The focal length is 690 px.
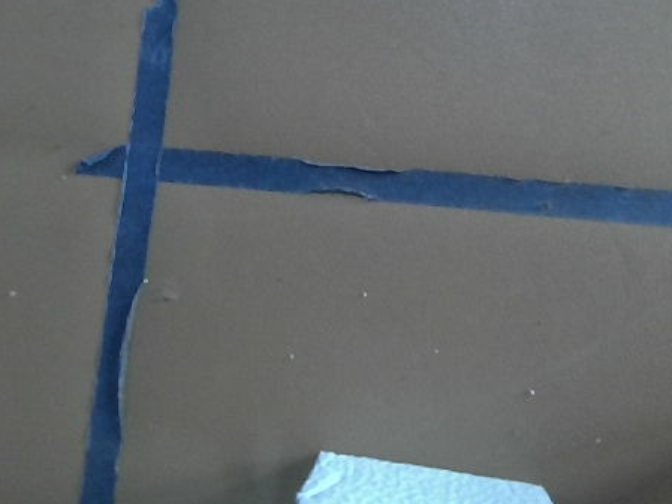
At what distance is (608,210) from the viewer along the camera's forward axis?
19.4cm

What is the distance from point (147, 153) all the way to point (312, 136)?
0.05 m

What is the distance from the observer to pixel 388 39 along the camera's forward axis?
197mm

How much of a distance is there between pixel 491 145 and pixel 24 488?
17.0cm

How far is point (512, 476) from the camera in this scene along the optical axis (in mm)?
198

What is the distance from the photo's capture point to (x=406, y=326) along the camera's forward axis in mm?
200

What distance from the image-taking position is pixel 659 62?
7.43 inches

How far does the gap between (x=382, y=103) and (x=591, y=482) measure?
12.3 centimetres

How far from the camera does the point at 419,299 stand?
200 mm

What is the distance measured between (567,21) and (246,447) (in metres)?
0.15

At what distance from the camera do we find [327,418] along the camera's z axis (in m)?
0.20

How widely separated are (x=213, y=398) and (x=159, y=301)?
33 millimetres

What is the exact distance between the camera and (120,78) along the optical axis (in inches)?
8.24

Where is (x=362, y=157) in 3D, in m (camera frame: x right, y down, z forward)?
(0.008, -0.027, 0.198)

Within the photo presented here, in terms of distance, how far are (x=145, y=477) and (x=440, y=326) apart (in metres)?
0.10

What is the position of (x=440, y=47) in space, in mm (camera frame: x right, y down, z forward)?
(30, -59, 196)

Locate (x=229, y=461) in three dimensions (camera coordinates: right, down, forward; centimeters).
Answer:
(-3.1, 6.1, 20.7)

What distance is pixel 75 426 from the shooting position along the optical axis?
0.696ft
